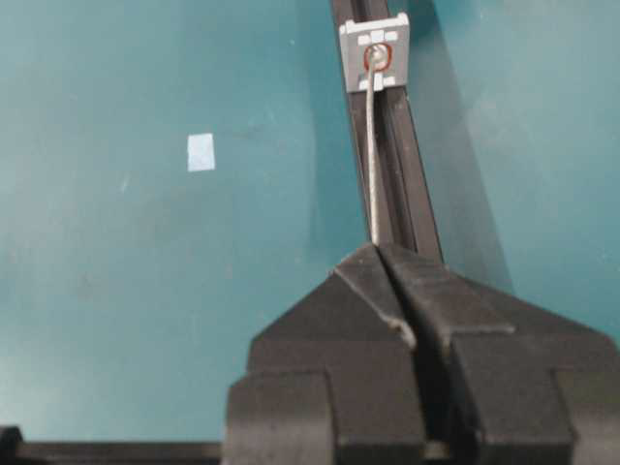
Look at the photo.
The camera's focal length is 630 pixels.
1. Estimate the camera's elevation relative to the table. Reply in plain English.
The lens's height over the table is 20.1 centimeters.
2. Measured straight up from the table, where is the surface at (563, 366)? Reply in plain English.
Relative to the table, the height of the surface at (563, 366) is 13.3 centimeters.
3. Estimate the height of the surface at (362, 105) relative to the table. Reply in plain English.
Relative to the table, the height of the surface at (362, 105) is 3.7 centimeters.
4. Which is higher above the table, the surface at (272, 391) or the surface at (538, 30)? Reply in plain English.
Of the surface at (272, 391) and the surface at (538, 30), the surface at (272, 391) is higher.
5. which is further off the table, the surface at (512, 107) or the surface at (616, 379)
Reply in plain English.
The one that's higher is the surface at (616, 379).
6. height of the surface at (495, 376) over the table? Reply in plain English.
Measured up from the table, the surface at (495, 376) is at 13.4 centimeters.
